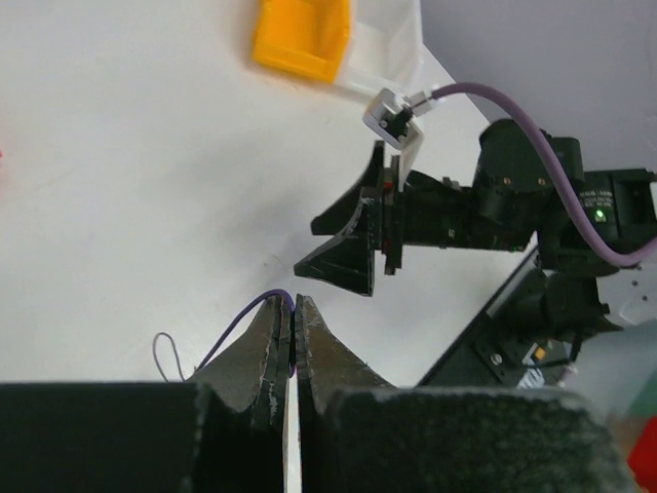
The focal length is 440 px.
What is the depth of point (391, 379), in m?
0.545
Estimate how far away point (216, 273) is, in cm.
51.4
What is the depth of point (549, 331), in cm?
56.8
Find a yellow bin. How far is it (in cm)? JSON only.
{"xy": [303, 26], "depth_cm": 69.6}
